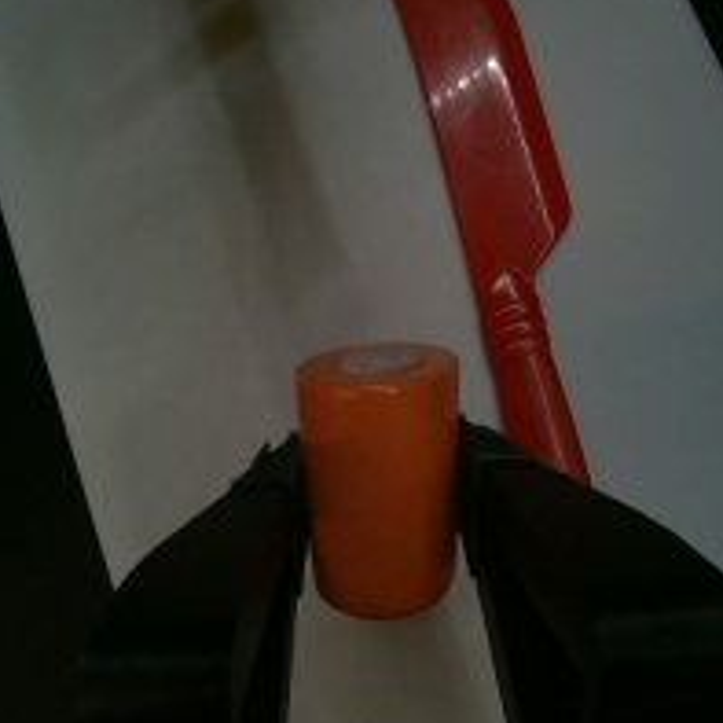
[request] Need depth of pixel (262, 20) from the camera. [metres] Return JSON.
[reply] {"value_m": 0.240}
[request] Work out how far pixel (497, 288) is from the camera's viewpoint. [metres] Return JSON.
[reply] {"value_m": 0.210}
[request] depth of pixel (5, 449)
[metres] Return JSON.
[reply] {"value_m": 0.240}
[request] which of pixel (629, 177) and pixel (119, 181) does the camera see from farther away
Return JSON.
[reply] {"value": "pixel (119, 181)"}
[request] Can you tell how far pixel (82, 225) is from the camera? [metres] Return JSON.
[reply] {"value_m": 0.245}
[request] Is pixel (464, 97) less than 0.38m out from the lens? Return JSON.
[reply] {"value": true}
[request] Can you measure pixel (464, 97) to pixel (5, 449)? [metres] Return JSON.
[reply] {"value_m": 0.217}
